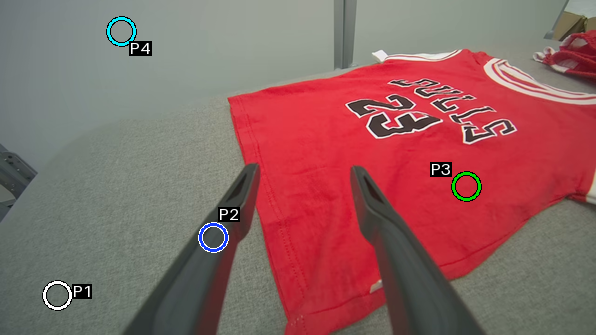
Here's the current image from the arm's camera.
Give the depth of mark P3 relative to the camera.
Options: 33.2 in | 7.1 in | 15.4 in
7.1 in
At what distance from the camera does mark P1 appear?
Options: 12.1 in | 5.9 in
5.9 in
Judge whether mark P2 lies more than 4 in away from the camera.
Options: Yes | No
No
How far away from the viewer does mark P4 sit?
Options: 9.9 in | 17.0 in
17.0 in
